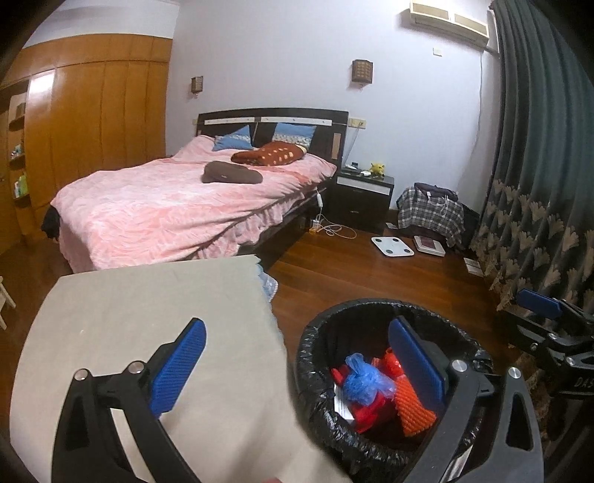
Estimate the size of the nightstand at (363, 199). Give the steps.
Physical size ≈ 50.8 cm
Endpoints: (330, 192), (389, 206)
Apparent size = √((389 − 330)² + (206 − 192)²) = 61 px
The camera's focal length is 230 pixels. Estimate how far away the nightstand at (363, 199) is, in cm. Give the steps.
Distance from the camera = focal length × physical size ÷ apparent size = 230 × 50.8 ÷ 61 = 191.5 cm
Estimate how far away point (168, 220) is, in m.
0.694
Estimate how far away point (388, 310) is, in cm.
41.6
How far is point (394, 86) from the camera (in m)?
1.542
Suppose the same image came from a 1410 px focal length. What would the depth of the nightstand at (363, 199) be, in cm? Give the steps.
Distance from the camera = focal length × physical size ÷ apparent size = 1410 × 50.8 ÷ 61 = 1174.2 cm
